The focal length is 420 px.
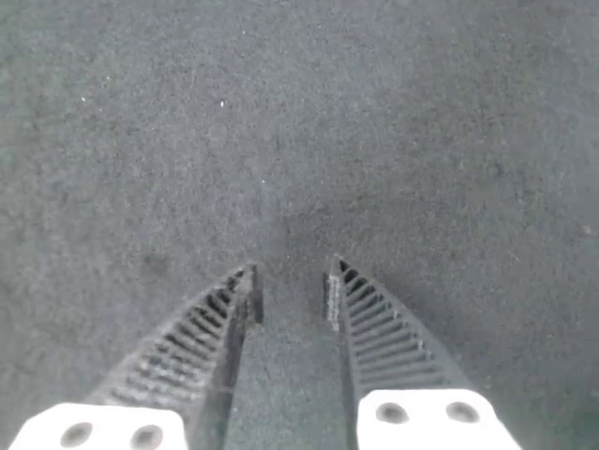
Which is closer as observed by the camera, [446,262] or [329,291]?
[329,291]

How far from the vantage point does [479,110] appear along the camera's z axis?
0.152 meters

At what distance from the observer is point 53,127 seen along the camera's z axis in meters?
0.150

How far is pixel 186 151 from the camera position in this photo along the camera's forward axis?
15.0 centimetres

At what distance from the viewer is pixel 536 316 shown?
0.486 feet

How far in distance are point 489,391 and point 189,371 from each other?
110 millimetres

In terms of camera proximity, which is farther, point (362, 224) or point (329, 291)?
point (362, 224)

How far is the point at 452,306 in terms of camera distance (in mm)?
148

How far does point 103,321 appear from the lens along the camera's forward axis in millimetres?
147

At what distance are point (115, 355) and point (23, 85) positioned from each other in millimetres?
100

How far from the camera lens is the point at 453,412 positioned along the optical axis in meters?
0.078

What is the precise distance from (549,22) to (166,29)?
0.456ft

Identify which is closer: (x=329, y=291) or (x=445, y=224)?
(x=329, y=291)

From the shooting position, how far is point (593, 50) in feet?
0.506

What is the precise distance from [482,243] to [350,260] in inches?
1.83

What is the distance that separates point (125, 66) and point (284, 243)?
8.4 cm

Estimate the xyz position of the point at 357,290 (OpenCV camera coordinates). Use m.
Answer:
(0.017, 0.020, 0.117)

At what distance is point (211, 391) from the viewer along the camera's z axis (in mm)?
85

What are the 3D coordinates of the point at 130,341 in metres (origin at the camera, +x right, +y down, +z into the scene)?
(-0.056, 0.042, 0.146)

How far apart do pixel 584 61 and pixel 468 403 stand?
139 mm

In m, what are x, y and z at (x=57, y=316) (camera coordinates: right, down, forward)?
(-0.081, 0.033, 0.147)
